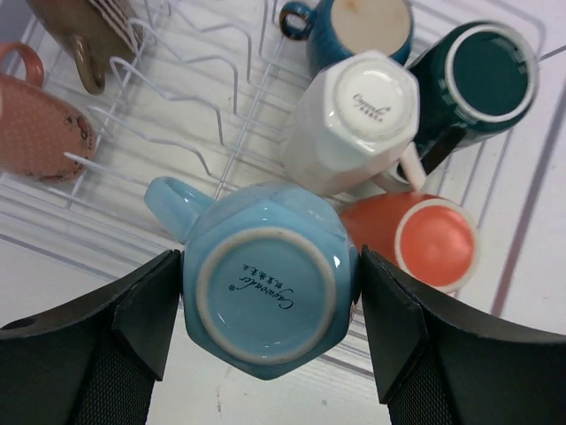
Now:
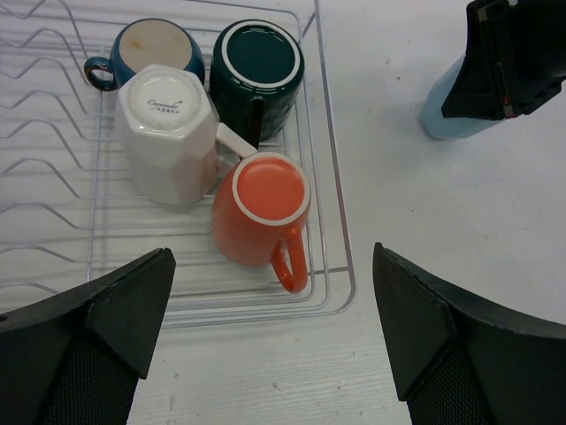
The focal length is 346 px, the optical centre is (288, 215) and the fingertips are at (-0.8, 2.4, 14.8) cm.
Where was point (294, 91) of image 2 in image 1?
[502, 132]
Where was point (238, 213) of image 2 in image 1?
[388, 253]
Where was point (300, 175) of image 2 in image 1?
[473, 248]
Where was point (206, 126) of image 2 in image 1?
[400, 145]
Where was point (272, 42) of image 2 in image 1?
[510, 64]
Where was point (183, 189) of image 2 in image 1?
[332, 186]
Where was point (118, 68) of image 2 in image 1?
[322, 27]
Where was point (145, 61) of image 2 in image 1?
[355, 30]
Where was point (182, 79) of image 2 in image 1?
[402, 84]
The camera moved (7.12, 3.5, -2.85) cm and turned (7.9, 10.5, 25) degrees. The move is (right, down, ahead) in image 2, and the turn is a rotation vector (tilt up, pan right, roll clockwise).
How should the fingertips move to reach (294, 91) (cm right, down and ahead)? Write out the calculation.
Same point in image 1: (502, 132)
Lens distortion: small
Without the rotation = (502, 132) rotated by (-7.9, -10.5, -25) degrees = (381, 124)
Shift in x = 381 - 294 = 87 px
Pixels from centre = 381 - 288 = 93 px
Depth = (focal length * move right - pixels from centre * move ahead) / shift = (346 * 7.12 - 93 * (-2.85)) / 87 = (2463.52 - (-265.05)) / 87 = 2728.57 / 87 = 31.4 cm
Right of the camera = (x - centre x) * depth / focal length = (294 - 288) * 31.4 / 346 = 0.5 cm
Down from the camera = (y - centre y) * depth / focal length = (91 - 215) * 31.4 / 346 = -11.3 cm
Offset = (right, down, depth) - fingertips = (0.5, -11.3, 31.4) - (-0.8, 2.4, 14.8) = (1.3, -13.7, 16.6) cm
Would closing now pinch that exact spot? no
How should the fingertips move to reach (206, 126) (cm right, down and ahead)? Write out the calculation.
Same point in image 1: (400, 145)
Lens distortion: small
Without the rotation = (400, 145) rotated by (-7.9, -10.5, -25) degrees = (306, 169)
Shift in x = 306 - 206 = 100 px
Pixels from centre = 306 - 288 = 18 px
Depth = (focal length * move right - pixels from centre * move ahead) / shift = (346 * 7.12 - 18 * (-2.85)) / 100 = (2463.52 - (-51.3)) / 100 = 2514.82 / 100 = 25.1 cm
Right of the camera = (x - centre x) * depth / focal length = (206 - 288) * 25.1 / 346 = -5.9 cm
Down from the camera = (y - centre y) * depth / focal length = (126 - 215) * 25.1 / 346 = -6.5 cm
Offset = (right, down, depth) - fingertips = (-5.9, -6.5, 25.1) - (-0.8, 2.4, 14.8) = (-5.1, -8.9, 10.3) cm
Would closing now pinch that exact spot? no
